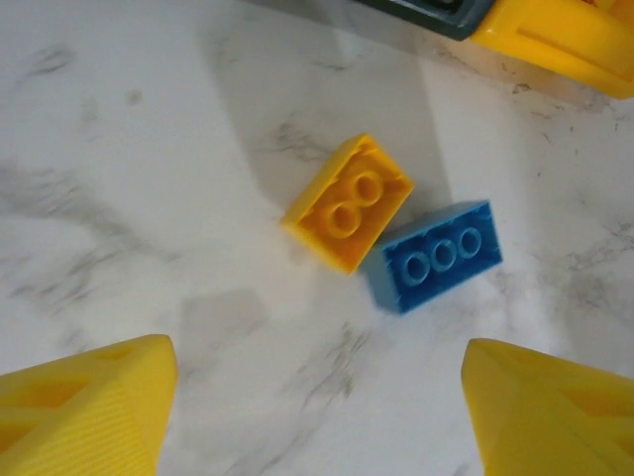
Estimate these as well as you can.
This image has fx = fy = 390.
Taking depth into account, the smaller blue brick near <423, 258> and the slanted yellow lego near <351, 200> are 1.7 inches apart.
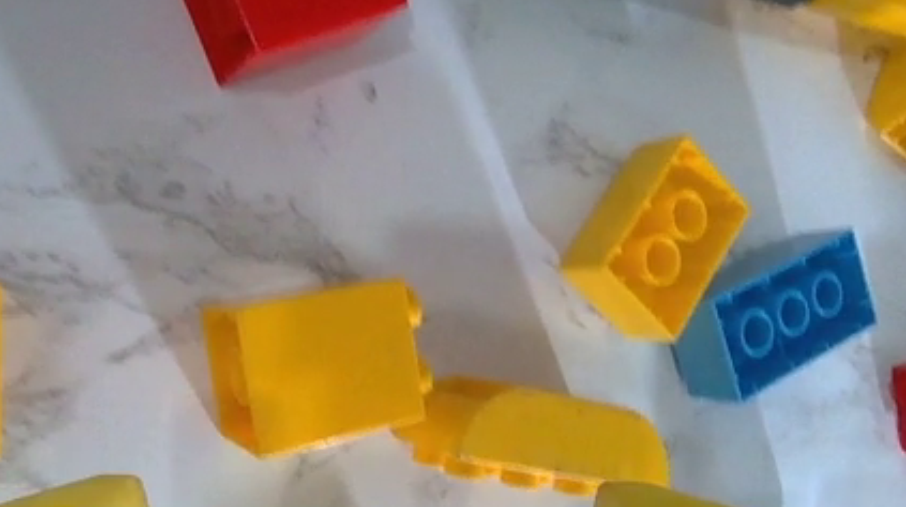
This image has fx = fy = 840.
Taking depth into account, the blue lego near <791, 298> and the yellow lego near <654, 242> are 2.1 inches apart.
